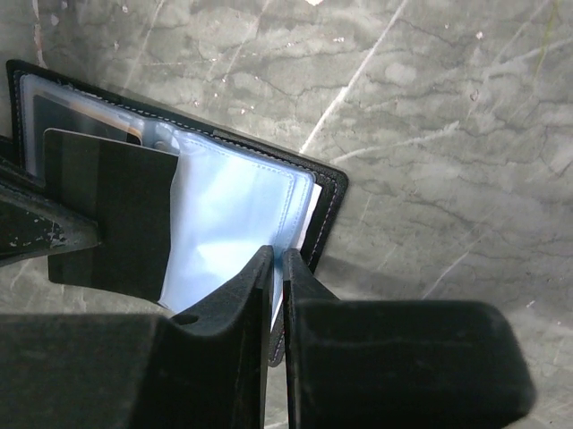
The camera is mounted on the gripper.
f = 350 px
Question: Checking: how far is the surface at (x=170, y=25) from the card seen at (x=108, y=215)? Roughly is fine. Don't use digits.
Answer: Nine centimetres

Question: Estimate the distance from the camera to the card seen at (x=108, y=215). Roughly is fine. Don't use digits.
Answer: Sixteen centimetres

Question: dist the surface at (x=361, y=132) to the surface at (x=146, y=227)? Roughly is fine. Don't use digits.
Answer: Eleven centimetres

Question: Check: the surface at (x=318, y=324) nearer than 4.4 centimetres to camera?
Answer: Yes

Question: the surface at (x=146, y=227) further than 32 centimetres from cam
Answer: No

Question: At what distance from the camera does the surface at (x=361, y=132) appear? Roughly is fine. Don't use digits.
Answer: Thirteen centimetres

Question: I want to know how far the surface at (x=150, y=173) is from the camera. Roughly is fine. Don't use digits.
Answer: Fifteen centimetres

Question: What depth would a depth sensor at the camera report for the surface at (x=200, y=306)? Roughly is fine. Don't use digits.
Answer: Nine centimetres

